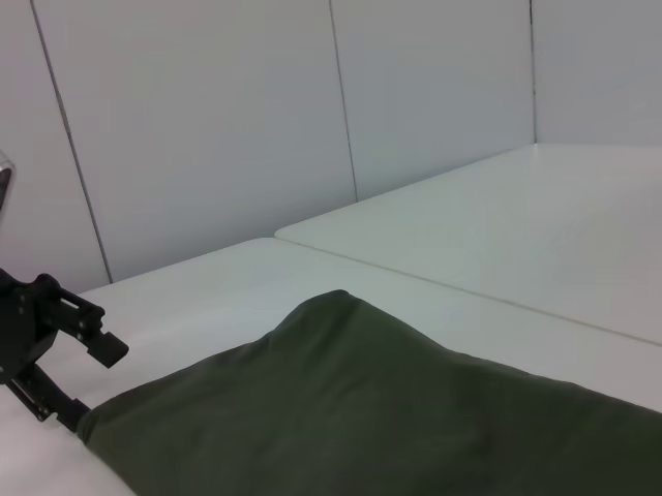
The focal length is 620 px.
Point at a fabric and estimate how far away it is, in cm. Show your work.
Pixel: (343, 403)
Edge pixels: (125, 393), (595, 393)
Span in pixels = 595 - 125 = 470 px
Actual span ≈ 31.8 cm
Distance from the camera = focal length × actual span / span in pixels = 620 × 31.8 / 470 = 41.9 cm
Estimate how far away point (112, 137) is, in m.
0.780
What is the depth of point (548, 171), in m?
0.986
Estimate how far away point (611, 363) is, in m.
0.420
